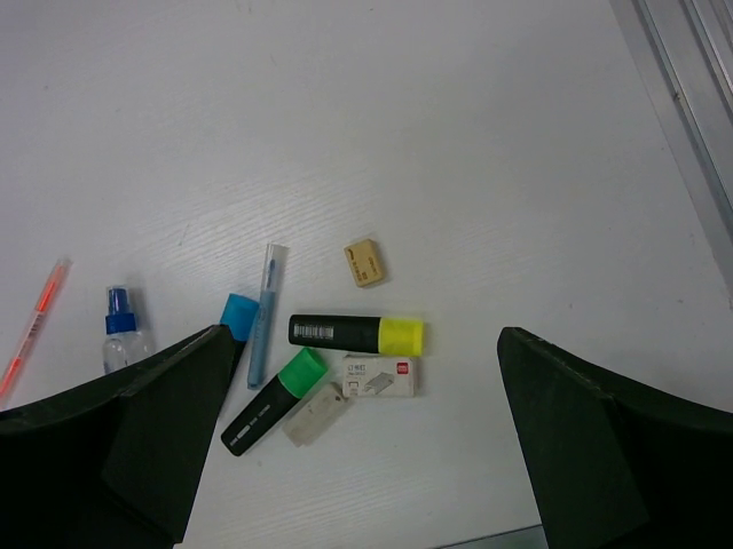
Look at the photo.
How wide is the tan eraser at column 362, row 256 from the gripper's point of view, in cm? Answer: 2.2 cm
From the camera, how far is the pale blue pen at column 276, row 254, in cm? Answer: 36.7 cm
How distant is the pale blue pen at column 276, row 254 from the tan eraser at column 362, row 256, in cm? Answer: 7.3 cm
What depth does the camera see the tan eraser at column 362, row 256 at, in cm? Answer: 34.5 cm
